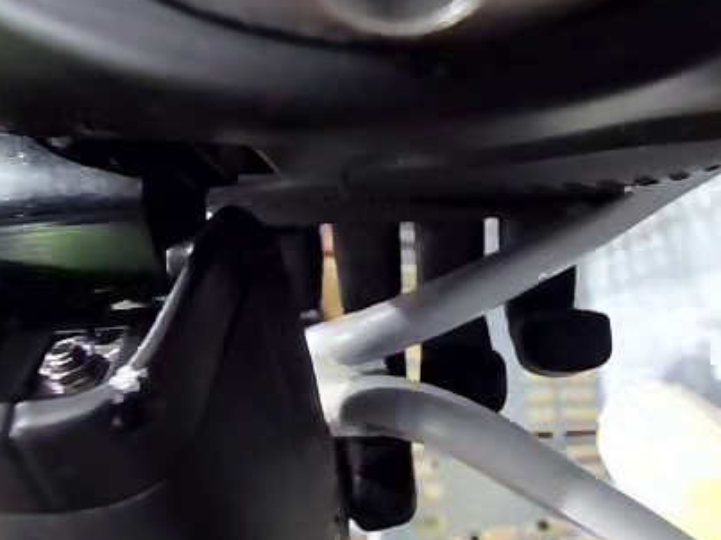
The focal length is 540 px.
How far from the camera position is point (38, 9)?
0.149 ft

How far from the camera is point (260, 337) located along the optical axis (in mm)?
65

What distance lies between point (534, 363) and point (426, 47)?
102mm

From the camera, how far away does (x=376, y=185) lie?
0.069m

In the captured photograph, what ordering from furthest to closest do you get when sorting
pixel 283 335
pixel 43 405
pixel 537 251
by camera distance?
1. pixel 537 251
2. pixel 283 335
3. pixel 43 405

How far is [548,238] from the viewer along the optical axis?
0.345ft

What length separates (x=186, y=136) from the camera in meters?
0.055

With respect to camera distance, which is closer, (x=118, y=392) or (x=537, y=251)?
(x=118, y=392)

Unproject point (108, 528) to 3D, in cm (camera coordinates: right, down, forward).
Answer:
(-2.4, 2.5, 5.1)

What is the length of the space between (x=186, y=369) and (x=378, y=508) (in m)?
0.072

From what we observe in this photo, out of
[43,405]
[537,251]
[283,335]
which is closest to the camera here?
[43,405]

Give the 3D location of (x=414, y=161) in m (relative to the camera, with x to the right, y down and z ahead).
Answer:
(0.006, -0.012, 0.061)

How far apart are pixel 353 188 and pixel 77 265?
0.034m

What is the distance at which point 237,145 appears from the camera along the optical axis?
5.8cm

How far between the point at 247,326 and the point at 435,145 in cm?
2.9

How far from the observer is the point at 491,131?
0.183 ft

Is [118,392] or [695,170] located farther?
[695,170]

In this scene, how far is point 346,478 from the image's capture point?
10.7 cm

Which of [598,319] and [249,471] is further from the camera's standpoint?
[598,319]

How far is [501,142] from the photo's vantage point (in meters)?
0.058

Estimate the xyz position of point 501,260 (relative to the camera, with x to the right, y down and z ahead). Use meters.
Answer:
(0.028, -0.002, 0.108)

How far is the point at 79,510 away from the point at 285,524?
0.027 meters

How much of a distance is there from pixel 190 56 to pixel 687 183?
0.302ft
